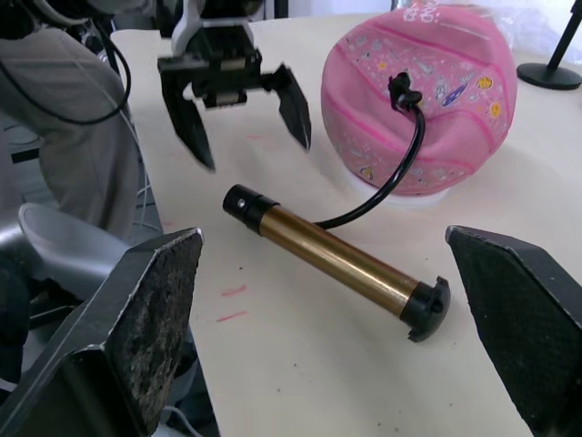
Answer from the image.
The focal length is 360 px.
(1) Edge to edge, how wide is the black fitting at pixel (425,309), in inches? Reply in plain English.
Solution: About 1.0 in.
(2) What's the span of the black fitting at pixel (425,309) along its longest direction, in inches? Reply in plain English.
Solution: 1.8 in or so.
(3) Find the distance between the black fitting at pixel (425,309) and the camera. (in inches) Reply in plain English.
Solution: Roughly 8.8 in.
